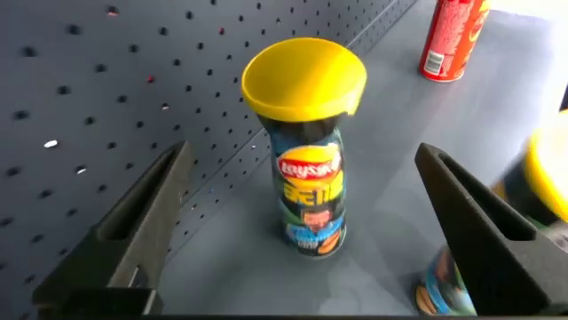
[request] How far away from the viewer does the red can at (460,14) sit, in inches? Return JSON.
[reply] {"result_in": 14.4}
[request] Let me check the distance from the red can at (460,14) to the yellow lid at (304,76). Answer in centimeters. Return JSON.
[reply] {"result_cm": 32.9}
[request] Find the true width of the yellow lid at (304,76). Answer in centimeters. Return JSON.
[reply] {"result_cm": 6.8}
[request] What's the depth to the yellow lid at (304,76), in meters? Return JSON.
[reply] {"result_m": 0.155}
